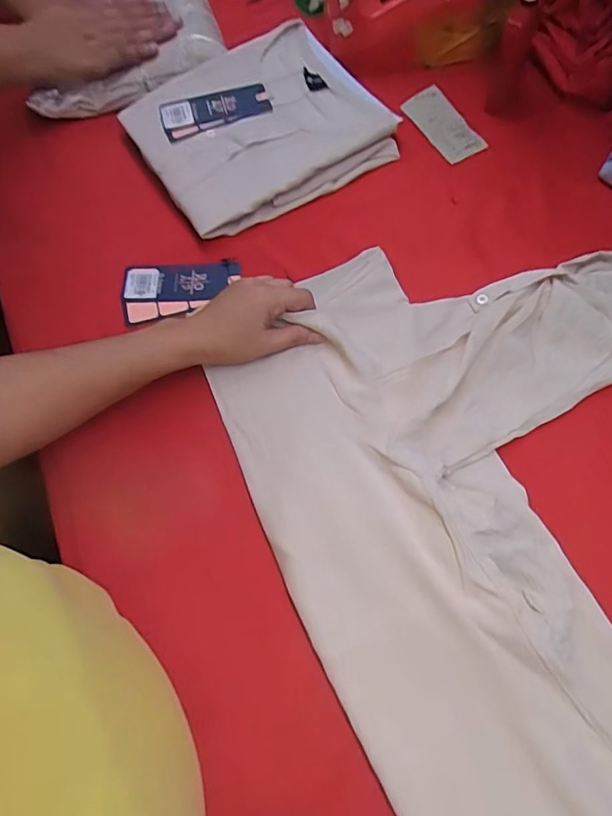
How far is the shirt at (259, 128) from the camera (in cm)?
57.0
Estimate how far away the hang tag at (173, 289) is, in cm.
51.7
